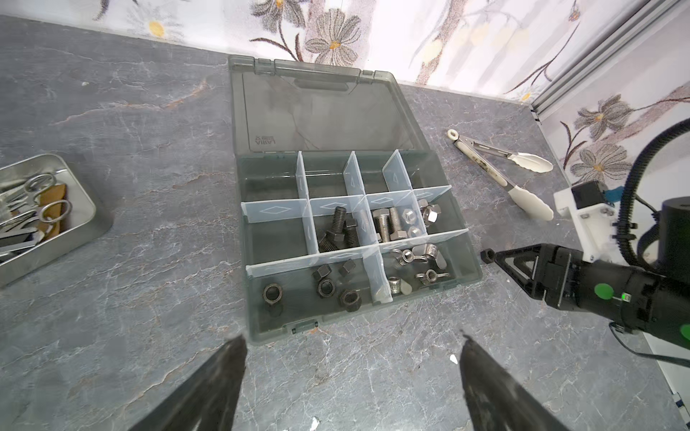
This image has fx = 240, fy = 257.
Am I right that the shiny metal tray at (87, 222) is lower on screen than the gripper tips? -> no
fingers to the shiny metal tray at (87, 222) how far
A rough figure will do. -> about 30 cm
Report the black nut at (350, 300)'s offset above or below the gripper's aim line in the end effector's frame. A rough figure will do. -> down 13 cm
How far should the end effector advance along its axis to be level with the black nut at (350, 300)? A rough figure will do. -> about 16 cm
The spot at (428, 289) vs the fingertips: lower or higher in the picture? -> higher
